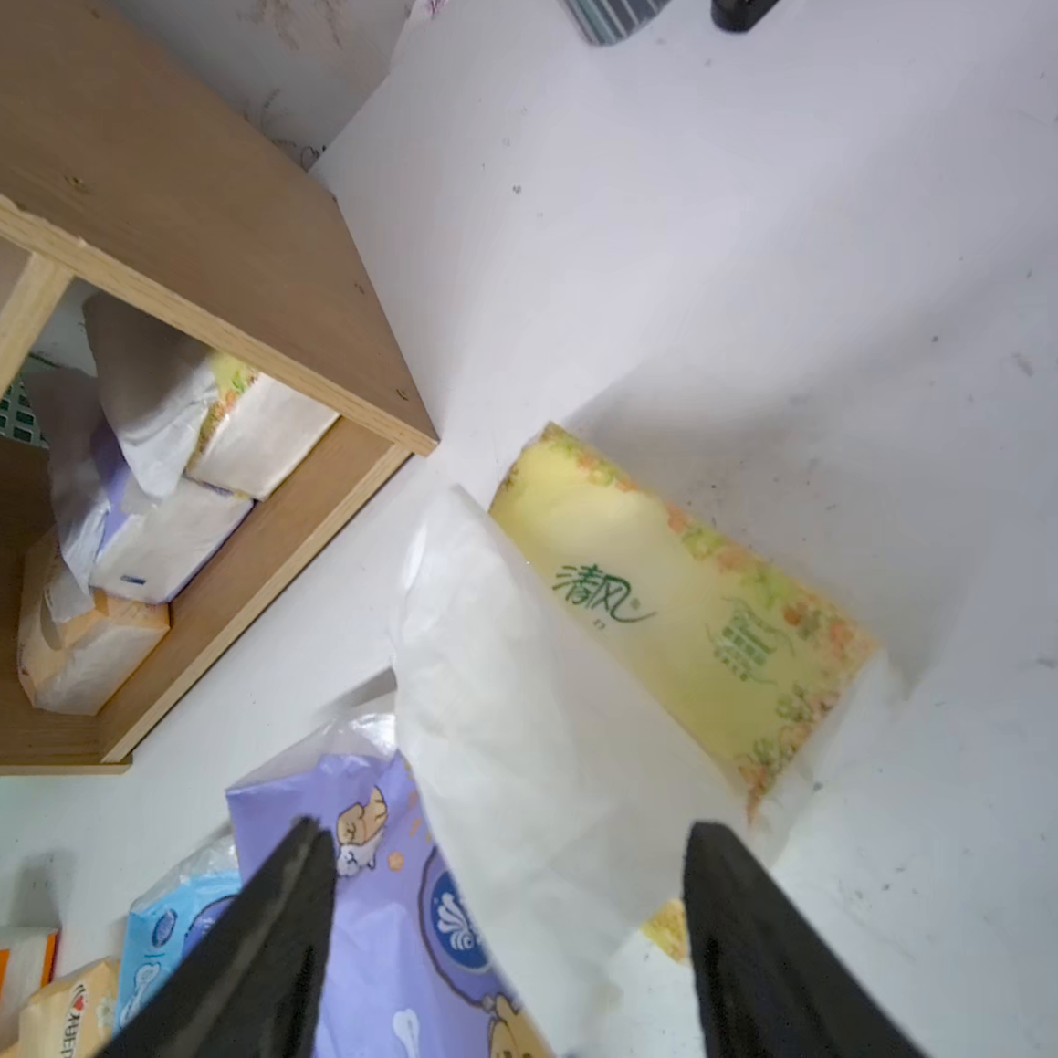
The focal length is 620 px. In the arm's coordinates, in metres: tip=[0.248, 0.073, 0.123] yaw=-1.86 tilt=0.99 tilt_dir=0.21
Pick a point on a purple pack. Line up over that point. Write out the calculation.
Purple pack: pixel (415, 995)
Spot straight below the gripper: (736, 811)
Gap right in the picture ≈ -0.078 m
Gap up in the picture ≈ -0.045 m
Picture right, in the arm's axes = (cos(yaw), sin(yaw)) = (cos(-1.86), sin(-1.86)) = (-0.285, -0.958)
Picture up, in the arm's axes = (-sin(yaw), cos(yaw)) = (0.958, -0.285)
Move = gap right · picture right + gap up · picture up = -0.078 · (-0.285, -0.958) + (-0.045) · (0.958, -0.285) = (-0.021, 0.088) m
Target = tip + move = (0.248, 0.073) + (-0.021, 0.088) = (0.227, 0.161) m
Distance to move = √((-0.021)² + 0.088²) = 0.090 m
Lined up before moving (within 0.02 m)? 0.090 ≥ 0.02, so no
